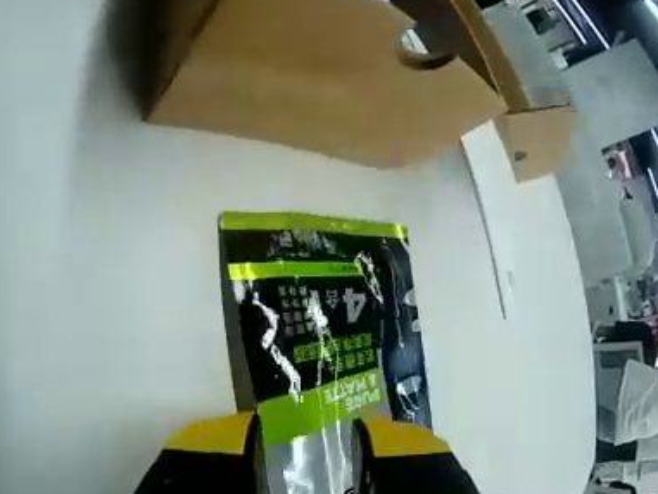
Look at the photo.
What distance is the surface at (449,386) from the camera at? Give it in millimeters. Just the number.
232

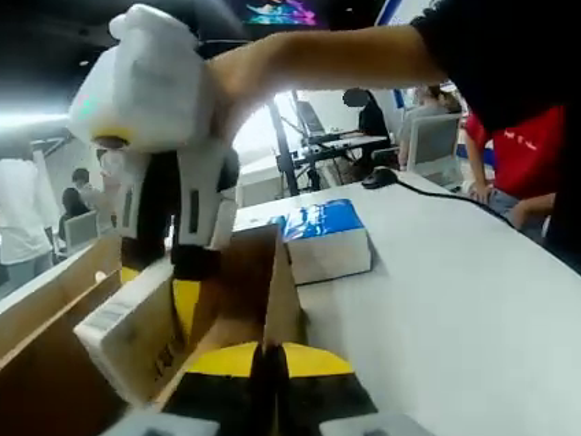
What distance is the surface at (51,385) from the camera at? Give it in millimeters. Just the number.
125

